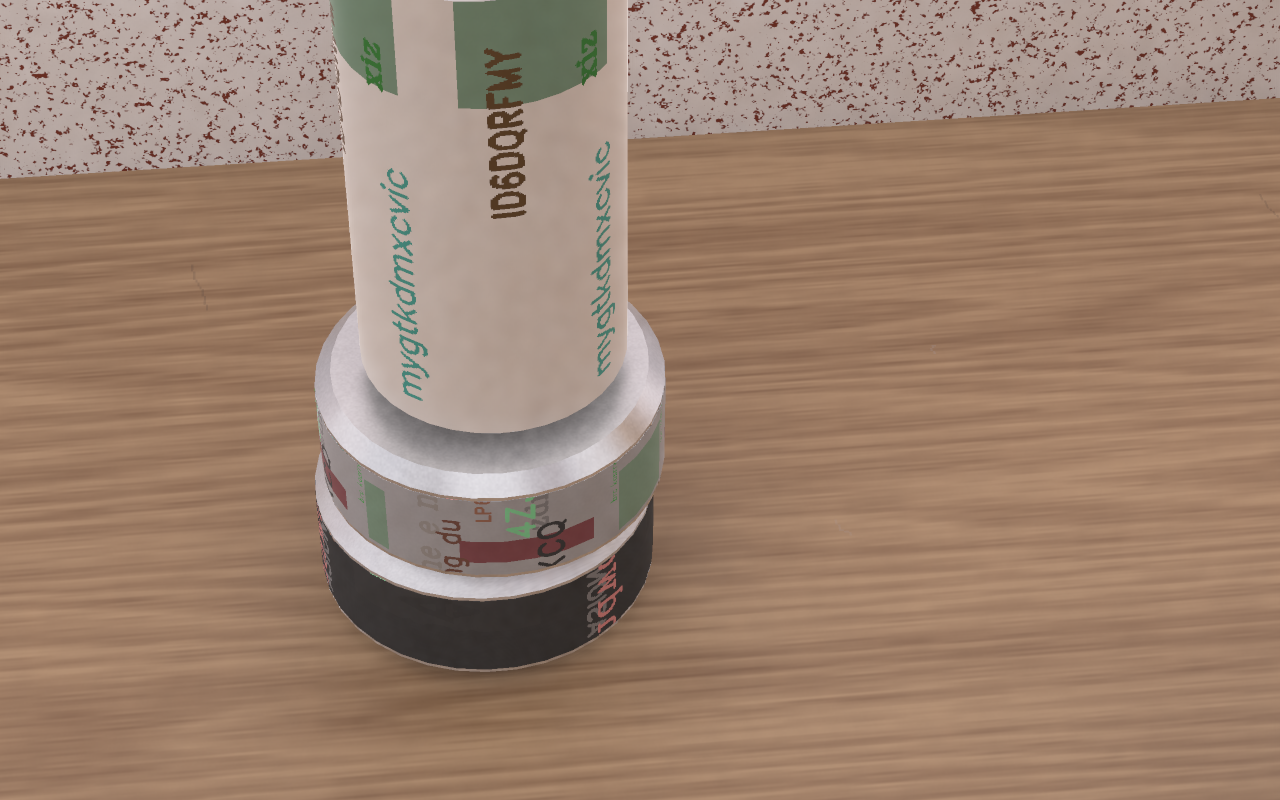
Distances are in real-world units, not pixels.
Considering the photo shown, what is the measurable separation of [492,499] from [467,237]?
0.071m

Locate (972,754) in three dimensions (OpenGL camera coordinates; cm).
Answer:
(8.1, -8.6, -67.7)

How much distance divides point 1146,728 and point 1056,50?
0.245 metres

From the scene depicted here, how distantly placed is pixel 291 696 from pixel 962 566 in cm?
17.5

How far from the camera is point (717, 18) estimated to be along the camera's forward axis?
82.1 cm

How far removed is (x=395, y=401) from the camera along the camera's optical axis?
0.653 meters

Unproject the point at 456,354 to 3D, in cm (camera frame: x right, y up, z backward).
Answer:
(-4.2, 1.0, -63.1)

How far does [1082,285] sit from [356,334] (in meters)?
0.231

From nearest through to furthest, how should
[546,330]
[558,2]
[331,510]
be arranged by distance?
[558,2] → [546,330] → [331,510]

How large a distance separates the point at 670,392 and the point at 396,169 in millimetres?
185

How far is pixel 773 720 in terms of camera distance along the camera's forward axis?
684 mm

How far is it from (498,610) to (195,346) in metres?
0.154

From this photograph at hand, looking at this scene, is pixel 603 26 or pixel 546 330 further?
pixel 546 330

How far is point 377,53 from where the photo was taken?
1.905 feet

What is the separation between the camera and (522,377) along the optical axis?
637mm

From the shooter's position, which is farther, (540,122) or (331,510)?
(331,510)

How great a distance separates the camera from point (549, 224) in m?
0.609

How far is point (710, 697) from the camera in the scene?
2.262 ft

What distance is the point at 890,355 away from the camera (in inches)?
30.68

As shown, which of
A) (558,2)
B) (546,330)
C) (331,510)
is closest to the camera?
(558,2)

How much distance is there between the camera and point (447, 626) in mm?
679

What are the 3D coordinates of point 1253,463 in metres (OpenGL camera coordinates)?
(0.165, -0.017, -0.749)
